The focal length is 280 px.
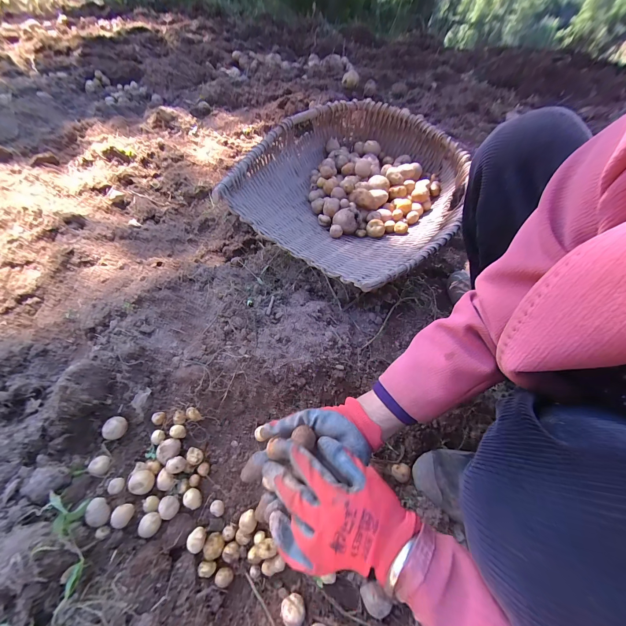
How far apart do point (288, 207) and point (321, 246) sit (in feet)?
0.486

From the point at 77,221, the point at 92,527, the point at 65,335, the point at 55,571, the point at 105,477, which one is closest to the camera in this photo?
the point at 55,571

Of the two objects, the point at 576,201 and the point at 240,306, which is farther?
the point at 240,306

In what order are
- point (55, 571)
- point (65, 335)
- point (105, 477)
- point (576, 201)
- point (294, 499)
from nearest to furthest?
point (576, 201)
point (294, 499)
point (55, 571)
point (105, 477)
point (65, 335)

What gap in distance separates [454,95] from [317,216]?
121.2 centimetres

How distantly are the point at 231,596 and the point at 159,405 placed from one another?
0.279m

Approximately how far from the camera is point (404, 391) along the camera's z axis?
33.2cm

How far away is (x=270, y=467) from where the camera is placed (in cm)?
30.3

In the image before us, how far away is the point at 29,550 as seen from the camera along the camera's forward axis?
0.303 meters

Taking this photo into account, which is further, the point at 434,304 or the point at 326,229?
the point at 326,229

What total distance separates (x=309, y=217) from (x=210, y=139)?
0.621m

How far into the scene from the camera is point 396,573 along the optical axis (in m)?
0.236

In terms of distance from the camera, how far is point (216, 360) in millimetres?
492

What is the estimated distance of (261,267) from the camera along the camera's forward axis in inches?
26.11

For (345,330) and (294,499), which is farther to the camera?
(345,330)

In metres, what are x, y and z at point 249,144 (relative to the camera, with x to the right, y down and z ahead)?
(-0.228, -0.608, 1.024)

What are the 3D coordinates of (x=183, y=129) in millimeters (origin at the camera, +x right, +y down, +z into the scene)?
(-469, -666, 1030)

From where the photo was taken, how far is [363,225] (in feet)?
2.246

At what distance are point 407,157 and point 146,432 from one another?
90.9 cm

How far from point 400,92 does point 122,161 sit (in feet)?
4.368

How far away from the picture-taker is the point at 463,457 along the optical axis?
1.320 ft

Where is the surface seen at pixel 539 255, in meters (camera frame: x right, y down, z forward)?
(0.176, -0.045, 0.220)

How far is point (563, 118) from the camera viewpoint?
30.7 cm
